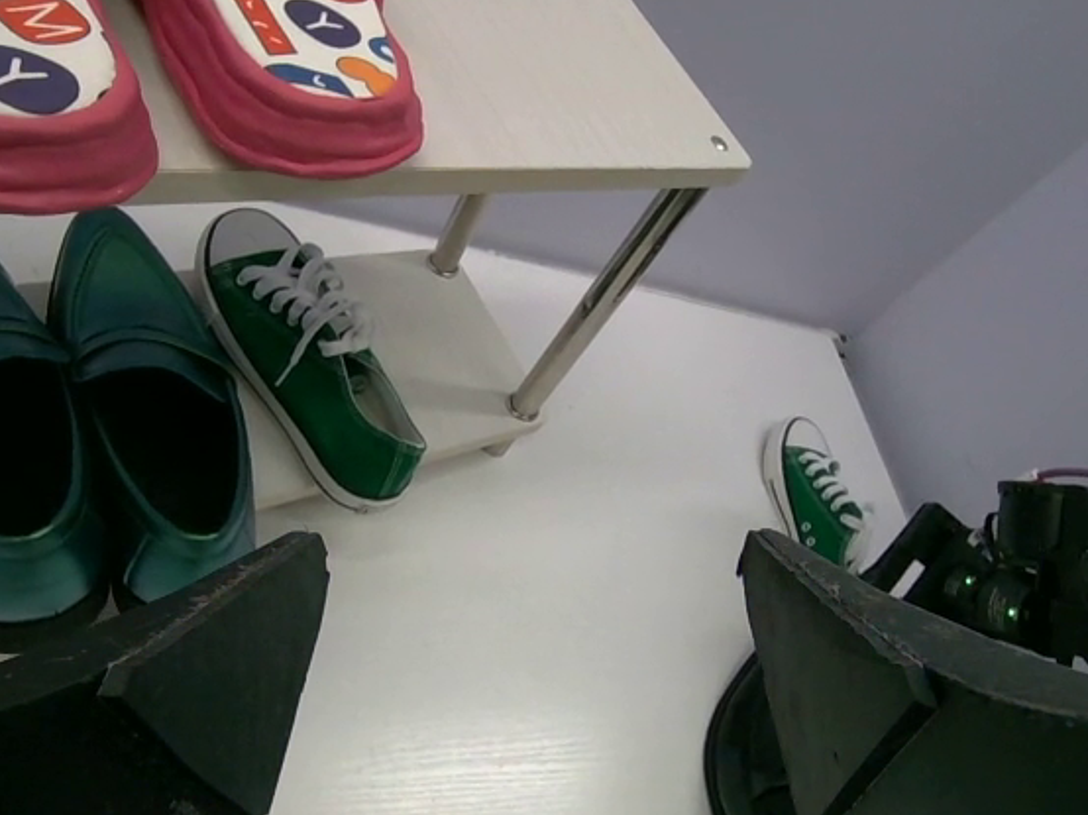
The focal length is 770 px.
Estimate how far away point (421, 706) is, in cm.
55.1
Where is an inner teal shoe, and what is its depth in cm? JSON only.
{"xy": [154, 385], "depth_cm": 42.9}
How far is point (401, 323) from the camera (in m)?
0.639
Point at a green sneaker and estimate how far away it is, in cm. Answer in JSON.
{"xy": [285, 317], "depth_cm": 52.2}
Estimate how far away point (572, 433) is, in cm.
75.2
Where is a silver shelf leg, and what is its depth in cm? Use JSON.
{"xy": [672, 205], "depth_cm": 47.3}
